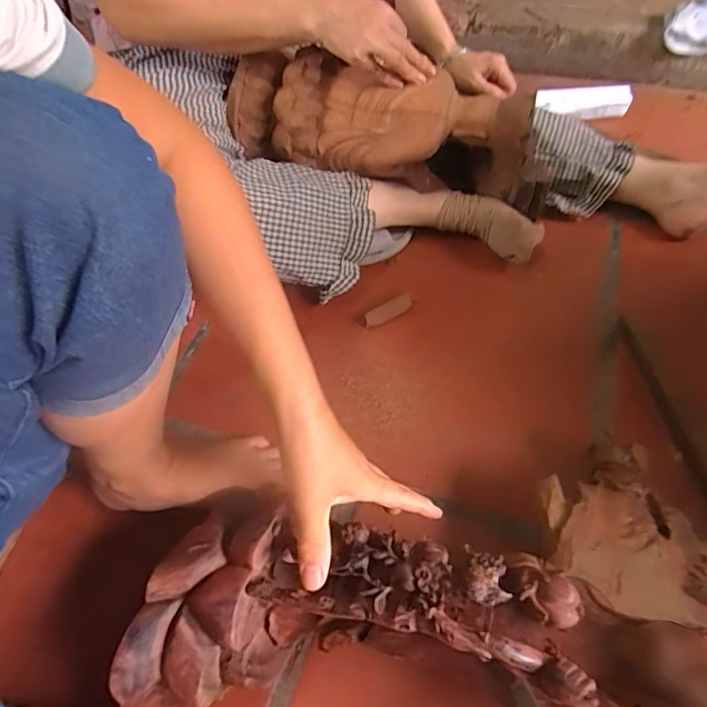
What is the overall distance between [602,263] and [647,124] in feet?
1.477

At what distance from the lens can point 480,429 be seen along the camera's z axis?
57.3 centimetres

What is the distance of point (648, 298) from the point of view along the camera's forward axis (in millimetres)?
757

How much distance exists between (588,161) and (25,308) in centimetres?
74.0

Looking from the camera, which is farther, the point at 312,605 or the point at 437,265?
the point at 437,265

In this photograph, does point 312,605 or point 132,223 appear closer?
point 132,223

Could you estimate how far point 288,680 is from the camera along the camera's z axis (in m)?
0.470

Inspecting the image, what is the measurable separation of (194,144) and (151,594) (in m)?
0.343

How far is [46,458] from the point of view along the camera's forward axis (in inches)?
13.94

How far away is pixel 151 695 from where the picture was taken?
16.07 inches

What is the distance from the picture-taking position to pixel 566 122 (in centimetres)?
72.1

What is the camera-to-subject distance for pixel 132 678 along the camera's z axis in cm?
40.0

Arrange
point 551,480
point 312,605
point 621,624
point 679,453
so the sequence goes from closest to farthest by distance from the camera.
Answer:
point 621,624 → point 312,605 → point 551,480 → point 679,453

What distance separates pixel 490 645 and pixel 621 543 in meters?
0.169

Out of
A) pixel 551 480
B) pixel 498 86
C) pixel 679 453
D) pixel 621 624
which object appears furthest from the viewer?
pixel 498 86

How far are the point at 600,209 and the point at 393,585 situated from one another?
2.118 ft

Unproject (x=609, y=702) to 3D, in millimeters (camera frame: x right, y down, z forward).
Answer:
(153, 205, 306)

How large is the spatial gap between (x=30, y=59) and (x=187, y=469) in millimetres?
366

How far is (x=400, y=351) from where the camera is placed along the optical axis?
64.3 cm

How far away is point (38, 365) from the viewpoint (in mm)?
251

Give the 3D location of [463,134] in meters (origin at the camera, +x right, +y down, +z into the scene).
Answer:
(0.141, -0.281, 0.602)

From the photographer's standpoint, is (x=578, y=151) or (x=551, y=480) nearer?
(x=551, y=480)

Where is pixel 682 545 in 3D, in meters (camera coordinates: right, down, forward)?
(0.281, 0.160, 0.420)
